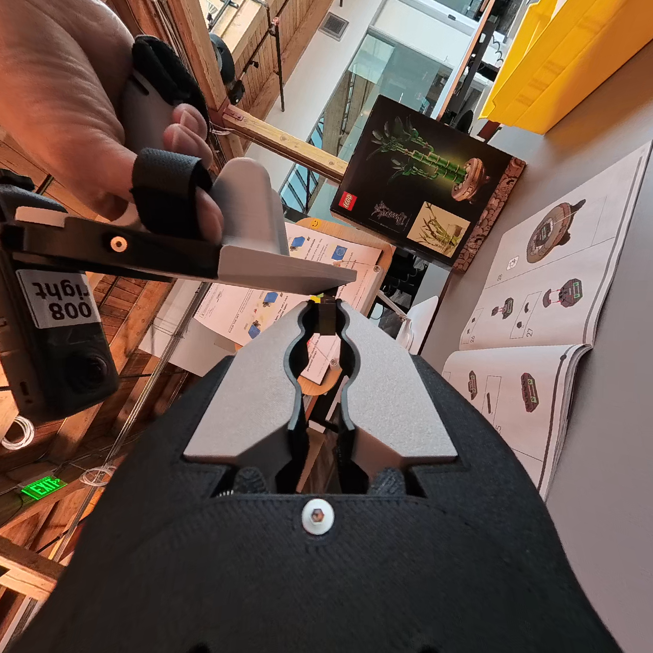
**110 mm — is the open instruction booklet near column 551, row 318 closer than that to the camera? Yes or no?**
No

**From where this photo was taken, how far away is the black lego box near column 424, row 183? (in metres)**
0.456 m or so.

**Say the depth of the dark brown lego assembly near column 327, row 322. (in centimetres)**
About 13.1 cm.

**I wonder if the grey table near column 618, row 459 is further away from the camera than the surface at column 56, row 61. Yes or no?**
Yes

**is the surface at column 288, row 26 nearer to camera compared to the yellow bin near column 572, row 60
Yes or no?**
No

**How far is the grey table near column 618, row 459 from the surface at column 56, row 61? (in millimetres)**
roughly 322 mm

